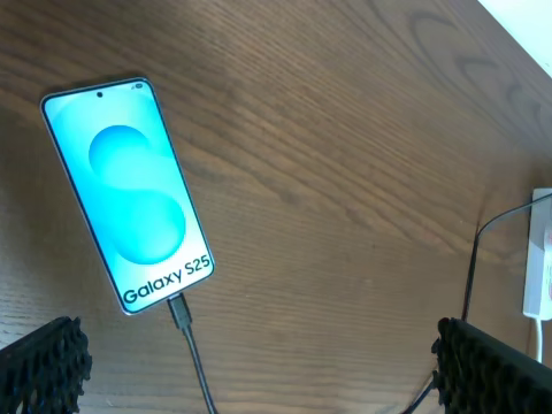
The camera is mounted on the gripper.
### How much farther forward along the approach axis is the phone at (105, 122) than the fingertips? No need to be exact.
16 centimeters

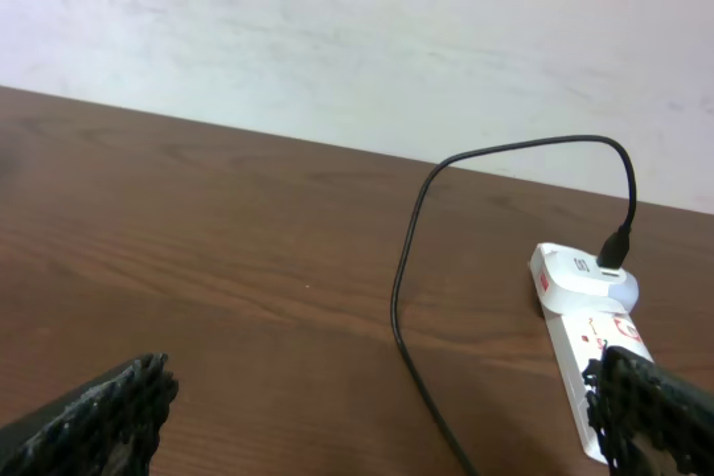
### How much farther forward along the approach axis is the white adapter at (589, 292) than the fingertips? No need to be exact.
20 centimeters

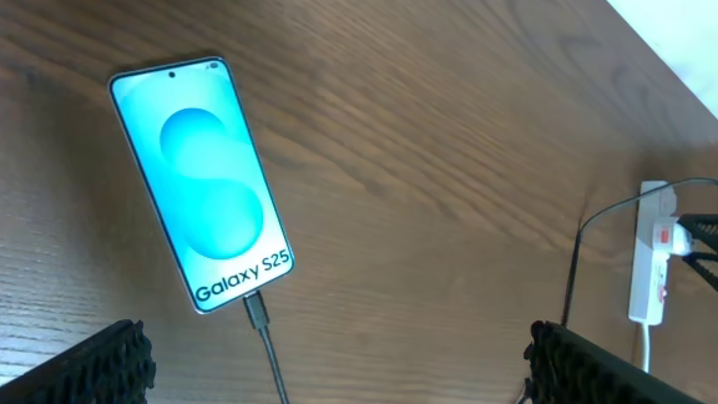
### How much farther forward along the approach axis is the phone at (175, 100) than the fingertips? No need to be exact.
17 centimeters

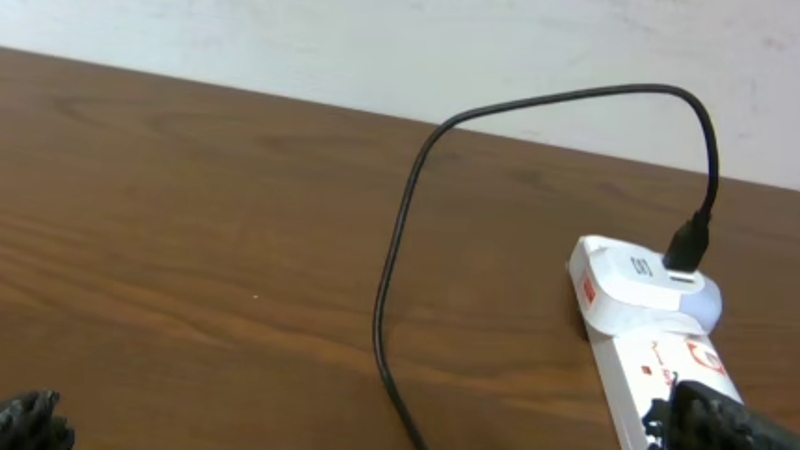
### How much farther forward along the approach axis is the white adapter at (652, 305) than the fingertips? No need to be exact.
20 centimeters

